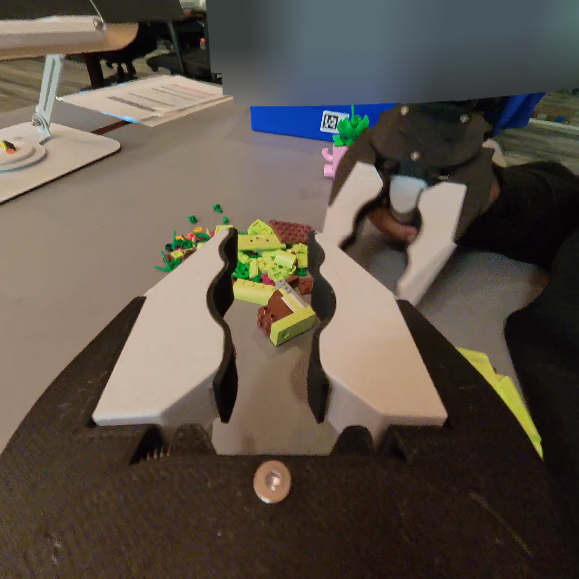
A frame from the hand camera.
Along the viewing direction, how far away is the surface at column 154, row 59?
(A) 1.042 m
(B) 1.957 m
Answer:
B
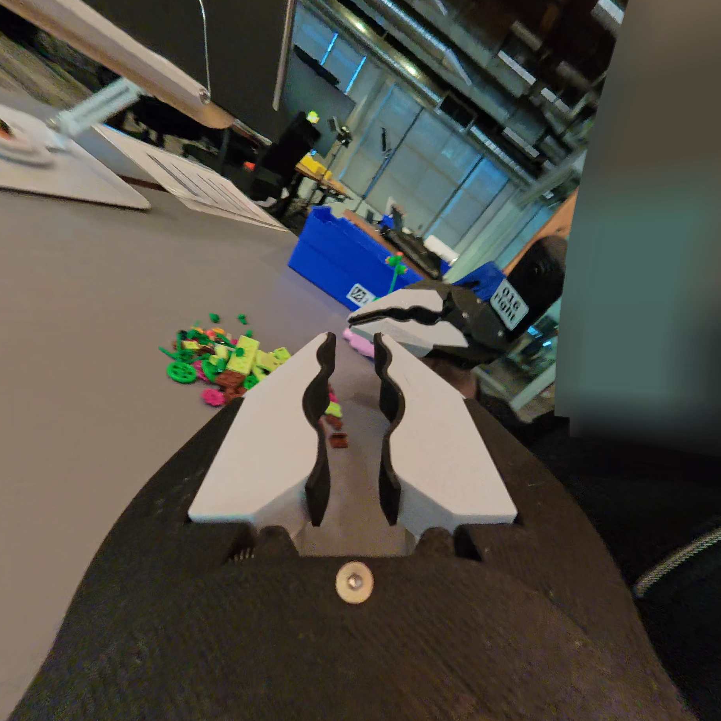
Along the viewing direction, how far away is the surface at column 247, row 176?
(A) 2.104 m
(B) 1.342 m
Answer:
A
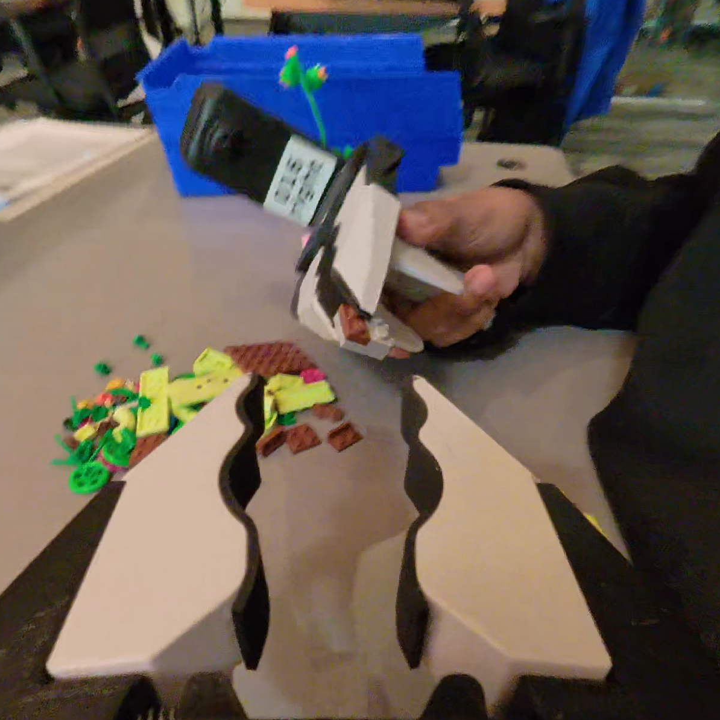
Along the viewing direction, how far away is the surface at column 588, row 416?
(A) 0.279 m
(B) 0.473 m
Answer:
A
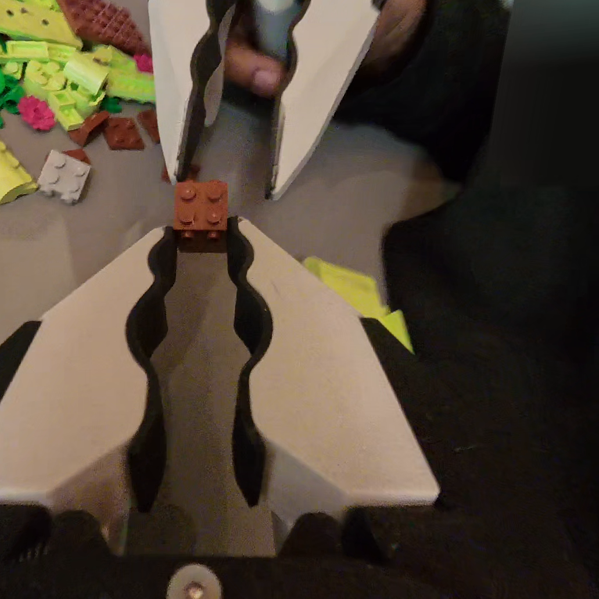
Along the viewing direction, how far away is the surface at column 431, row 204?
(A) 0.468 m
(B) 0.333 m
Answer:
B
